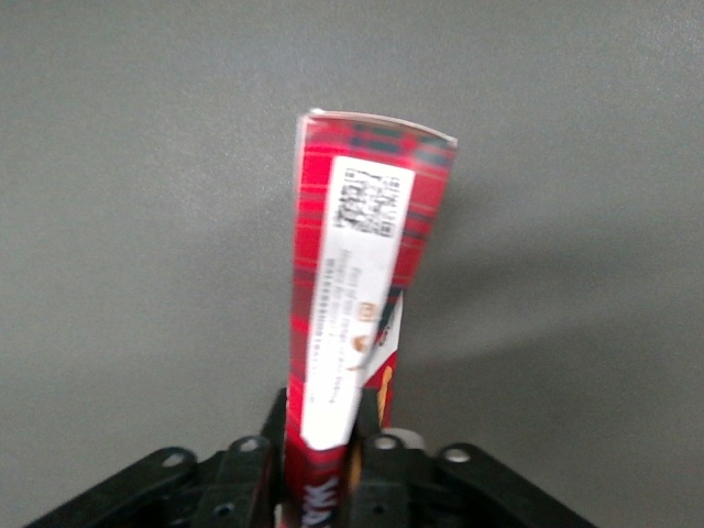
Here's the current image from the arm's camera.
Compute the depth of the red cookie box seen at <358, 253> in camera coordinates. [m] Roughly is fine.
approx. 0.11 m
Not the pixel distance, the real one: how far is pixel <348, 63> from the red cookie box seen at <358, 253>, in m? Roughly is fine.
approx. 0.13 m
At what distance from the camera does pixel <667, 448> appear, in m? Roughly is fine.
approx. 0.22 m
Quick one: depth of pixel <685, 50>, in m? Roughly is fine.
approx. 0.19 m
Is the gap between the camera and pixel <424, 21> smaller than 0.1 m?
no
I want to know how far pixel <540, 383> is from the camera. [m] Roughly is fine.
approx. 0.22 m
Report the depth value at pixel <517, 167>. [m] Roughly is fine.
approx. 0.20 m
